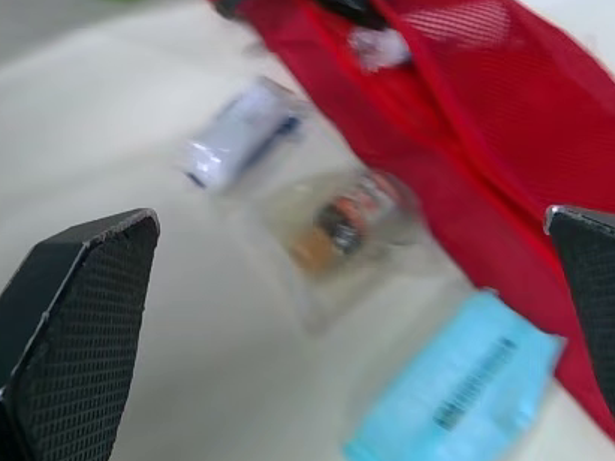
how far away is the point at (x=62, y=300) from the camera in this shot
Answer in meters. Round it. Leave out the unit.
0.07
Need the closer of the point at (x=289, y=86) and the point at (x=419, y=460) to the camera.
point at (x=419, y=460)
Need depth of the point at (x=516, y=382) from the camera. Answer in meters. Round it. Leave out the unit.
0.25
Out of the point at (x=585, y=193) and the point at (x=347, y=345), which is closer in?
point at (x=347, y=345)
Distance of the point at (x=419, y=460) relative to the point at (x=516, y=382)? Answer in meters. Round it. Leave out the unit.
0.05
